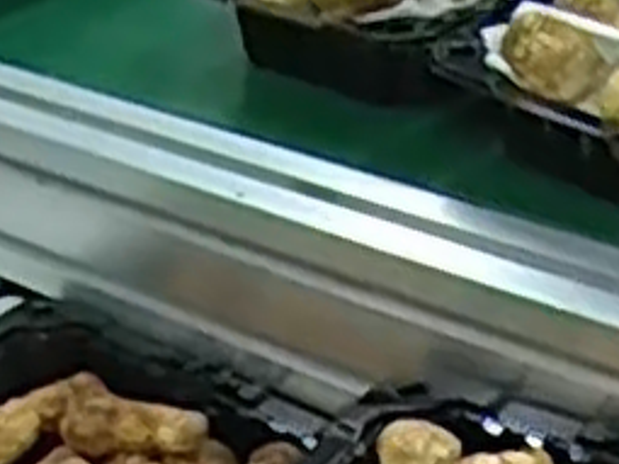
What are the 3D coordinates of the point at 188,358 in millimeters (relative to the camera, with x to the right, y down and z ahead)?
(-48, 50, 600)

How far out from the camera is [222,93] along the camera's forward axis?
0.658 m

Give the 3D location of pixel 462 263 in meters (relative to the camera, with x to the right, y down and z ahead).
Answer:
(0.051, 0.011, 0.519)

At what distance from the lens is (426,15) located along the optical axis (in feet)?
1.872

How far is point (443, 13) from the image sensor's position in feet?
1.885

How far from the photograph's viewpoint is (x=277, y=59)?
2.058 ft

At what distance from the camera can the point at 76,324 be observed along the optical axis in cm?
60.9

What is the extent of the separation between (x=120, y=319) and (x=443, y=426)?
0.550ft

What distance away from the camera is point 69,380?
1.958 ft

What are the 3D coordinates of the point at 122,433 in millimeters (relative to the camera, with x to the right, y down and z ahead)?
(-70, 76, 561)

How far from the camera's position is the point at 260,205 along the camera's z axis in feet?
1.756

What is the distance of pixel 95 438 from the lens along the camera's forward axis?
0.562 meters

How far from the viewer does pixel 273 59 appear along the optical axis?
63.0cm
